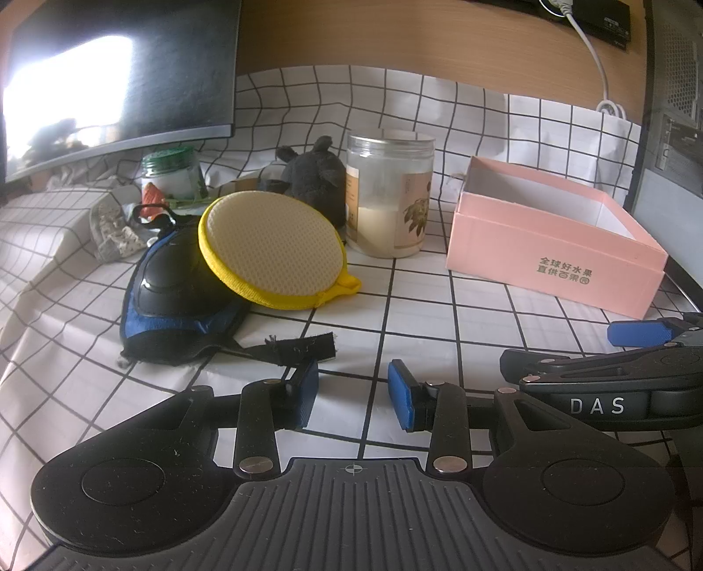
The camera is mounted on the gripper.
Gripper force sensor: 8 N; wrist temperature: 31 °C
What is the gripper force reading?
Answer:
The gripper force reading is 8 N.
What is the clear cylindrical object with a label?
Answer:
It is a clear jar with a lid.
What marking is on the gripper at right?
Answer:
White letters reading DAS.
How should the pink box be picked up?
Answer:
Gently grip one side wall without crushing it.
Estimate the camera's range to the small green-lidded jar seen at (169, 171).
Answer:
About 11.9 inches from the camera.
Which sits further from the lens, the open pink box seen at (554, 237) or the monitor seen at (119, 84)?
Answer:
I think the monitor.
